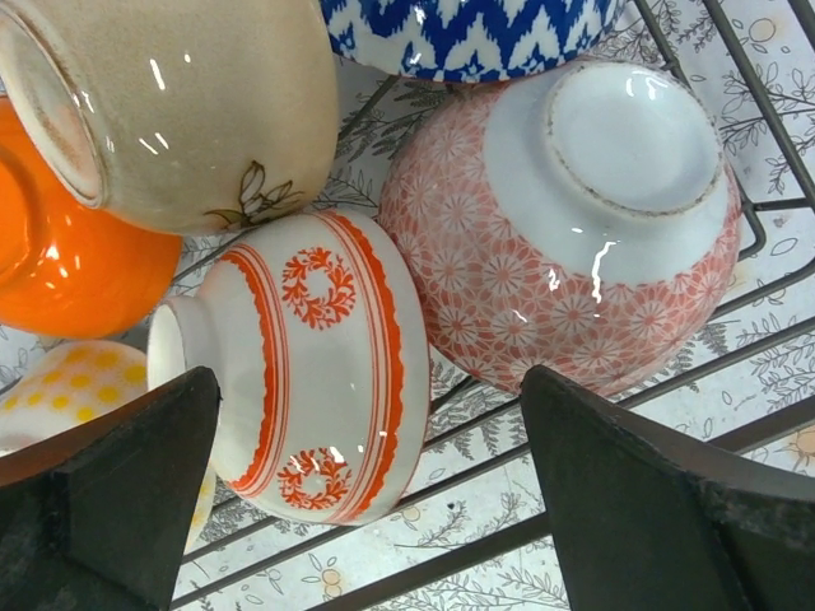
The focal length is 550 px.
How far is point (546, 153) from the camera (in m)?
0.135
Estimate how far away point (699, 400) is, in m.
0.240
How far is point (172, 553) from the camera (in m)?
0.117
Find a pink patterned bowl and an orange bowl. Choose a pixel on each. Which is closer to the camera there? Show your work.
Pink patterned bowl: at (559, 215), depth ~ 13.8 cm
Orange bowl: at (46, 264), depth ~ 21.3 cm
Compare the depths: 13.8 < 21.3
Closer: pink patterned bowl
